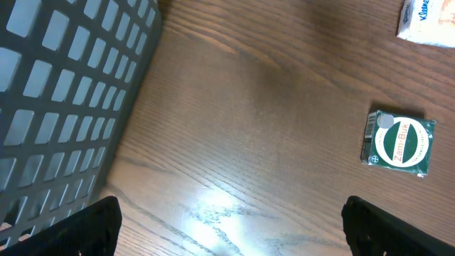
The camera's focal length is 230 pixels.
The distance separating the green round-label Zam-Buk box at (399, 134) from the fingertips is 253 mm.
